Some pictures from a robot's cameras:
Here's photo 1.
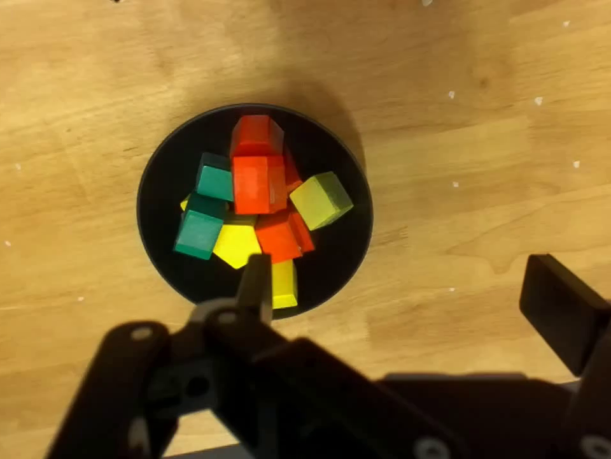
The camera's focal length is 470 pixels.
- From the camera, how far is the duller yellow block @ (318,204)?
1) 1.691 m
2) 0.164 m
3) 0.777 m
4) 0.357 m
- 4
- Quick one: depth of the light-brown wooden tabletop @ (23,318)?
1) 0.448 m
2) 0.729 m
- 1
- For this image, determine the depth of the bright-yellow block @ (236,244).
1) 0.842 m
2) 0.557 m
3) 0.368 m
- 3
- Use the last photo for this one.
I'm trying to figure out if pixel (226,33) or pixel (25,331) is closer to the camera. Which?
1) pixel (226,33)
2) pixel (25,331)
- 1
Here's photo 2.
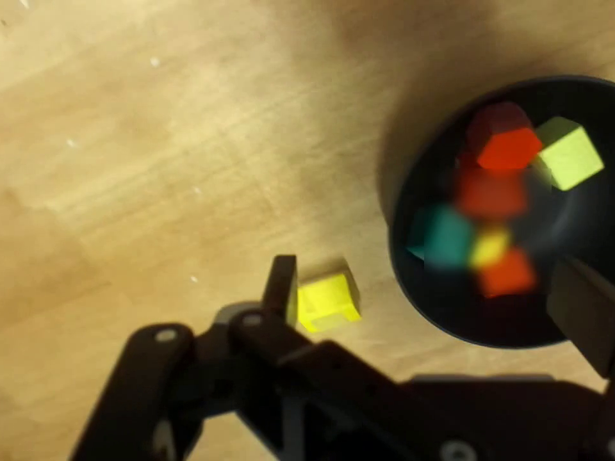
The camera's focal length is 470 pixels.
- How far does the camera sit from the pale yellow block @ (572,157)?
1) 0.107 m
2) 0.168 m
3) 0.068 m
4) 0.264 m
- 4
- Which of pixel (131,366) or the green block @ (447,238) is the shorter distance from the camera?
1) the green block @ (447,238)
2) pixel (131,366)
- 2
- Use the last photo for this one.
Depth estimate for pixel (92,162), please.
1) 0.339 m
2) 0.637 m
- 1
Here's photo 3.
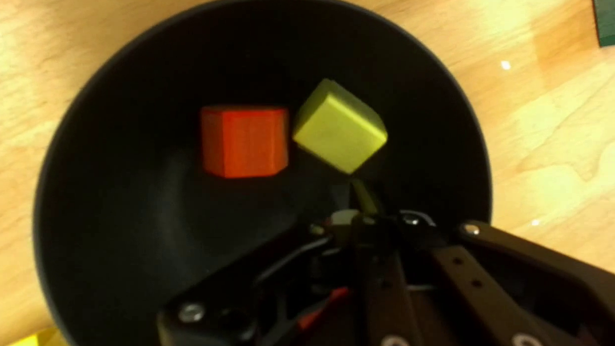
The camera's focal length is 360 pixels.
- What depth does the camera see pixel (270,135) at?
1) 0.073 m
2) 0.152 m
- 2
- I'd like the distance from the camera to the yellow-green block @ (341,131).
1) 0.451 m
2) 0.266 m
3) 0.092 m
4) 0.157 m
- 4
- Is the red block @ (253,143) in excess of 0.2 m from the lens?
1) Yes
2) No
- 2
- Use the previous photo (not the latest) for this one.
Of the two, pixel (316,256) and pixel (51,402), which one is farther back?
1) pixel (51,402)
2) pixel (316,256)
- 1
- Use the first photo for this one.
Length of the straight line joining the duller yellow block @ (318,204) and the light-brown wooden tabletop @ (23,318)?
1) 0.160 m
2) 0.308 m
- 2
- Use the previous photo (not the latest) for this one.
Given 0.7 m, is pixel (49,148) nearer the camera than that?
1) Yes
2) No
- 1
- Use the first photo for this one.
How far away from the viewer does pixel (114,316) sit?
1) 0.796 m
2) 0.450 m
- 2
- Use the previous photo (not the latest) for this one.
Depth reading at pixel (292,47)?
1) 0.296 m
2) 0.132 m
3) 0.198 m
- 1
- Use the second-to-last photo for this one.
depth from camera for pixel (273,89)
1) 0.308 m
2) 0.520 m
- 1
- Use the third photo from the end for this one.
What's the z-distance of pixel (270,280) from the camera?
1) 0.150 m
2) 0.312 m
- 1
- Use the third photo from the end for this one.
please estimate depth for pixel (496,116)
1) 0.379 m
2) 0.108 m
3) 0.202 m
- 1
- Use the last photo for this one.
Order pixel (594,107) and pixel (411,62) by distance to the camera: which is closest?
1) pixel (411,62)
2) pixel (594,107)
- 1
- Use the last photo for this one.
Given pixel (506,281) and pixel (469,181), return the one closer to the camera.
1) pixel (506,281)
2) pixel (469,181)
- 1
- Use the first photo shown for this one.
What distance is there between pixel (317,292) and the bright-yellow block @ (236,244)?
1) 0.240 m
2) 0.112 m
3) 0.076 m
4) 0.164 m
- 3
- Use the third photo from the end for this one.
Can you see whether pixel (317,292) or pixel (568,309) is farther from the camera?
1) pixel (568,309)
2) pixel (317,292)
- 2
